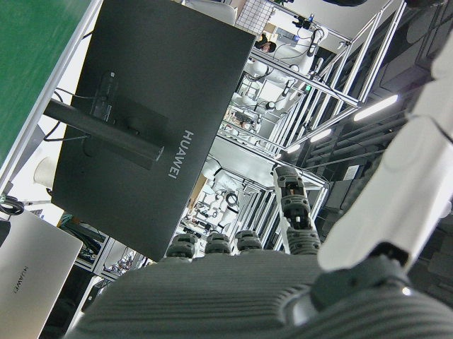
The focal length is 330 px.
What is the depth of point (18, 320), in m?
0.859
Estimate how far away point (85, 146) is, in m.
0.740
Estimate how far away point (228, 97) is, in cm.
64.9
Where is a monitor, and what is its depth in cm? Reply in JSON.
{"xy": [164, 63], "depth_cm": 66.4}
